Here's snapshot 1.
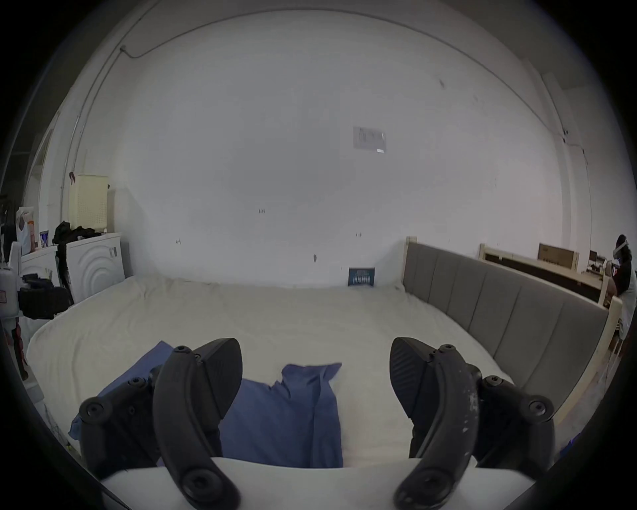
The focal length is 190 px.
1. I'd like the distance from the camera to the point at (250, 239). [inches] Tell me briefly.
Somewhere near 44.9 inches.
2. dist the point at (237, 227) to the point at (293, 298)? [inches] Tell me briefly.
22.7 inches
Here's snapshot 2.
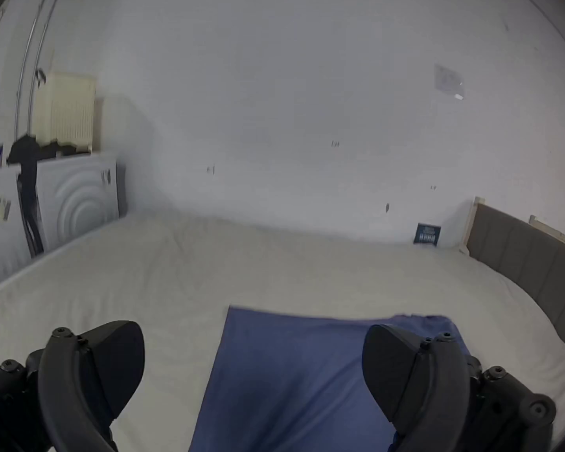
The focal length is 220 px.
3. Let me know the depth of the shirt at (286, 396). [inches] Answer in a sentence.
The depth is 12.8 inches.
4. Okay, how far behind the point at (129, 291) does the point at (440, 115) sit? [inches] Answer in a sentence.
The point at (440, 115) is 18.7 inches farther back.
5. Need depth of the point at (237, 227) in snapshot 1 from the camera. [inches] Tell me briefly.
Estimated at 44.2 inches.
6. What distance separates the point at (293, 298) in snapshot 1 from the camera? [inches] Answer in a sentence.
The camera is 38.4 inches from the point at (293, 298) in snapshot 1.
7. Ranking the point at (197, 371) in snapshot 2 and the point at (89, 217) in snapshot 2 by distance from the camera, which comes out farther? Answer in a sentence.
That would be the point at (89, 217) in snapshot 2.
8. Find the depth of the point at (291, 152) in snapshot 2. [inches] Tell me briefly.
43.5 inches or so.
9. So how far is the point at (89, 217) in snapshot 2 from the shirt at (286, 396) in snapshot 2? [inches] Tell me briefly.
Looks like 48.2 inches.
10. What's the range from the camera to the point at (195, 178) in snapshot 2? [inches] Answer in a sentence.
The point at (195, 178) in snapshot 2 sits about 46.5 inches away.
